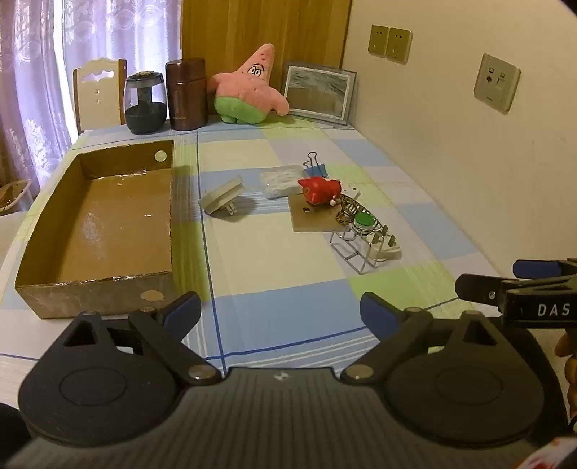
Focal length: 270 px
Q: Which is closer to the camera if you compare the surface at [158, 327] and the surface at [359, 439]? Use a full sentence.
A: Checking the surface at [158, 327] against the surface at [359, 439], the one with less depth is the surface at [359, 439].
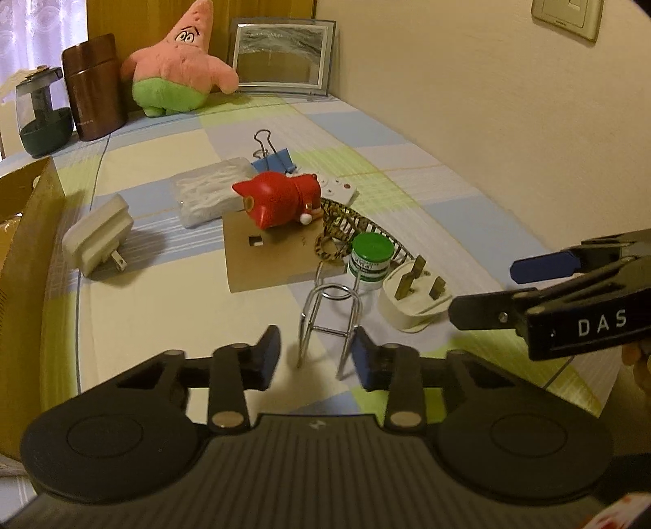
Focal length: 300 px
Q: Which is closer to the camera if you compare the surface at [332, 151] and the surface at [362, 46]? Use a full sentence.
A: Checking the surface at [332, 151] against the surface at [362, 46], the one with less depth is the surface at [332, 151].
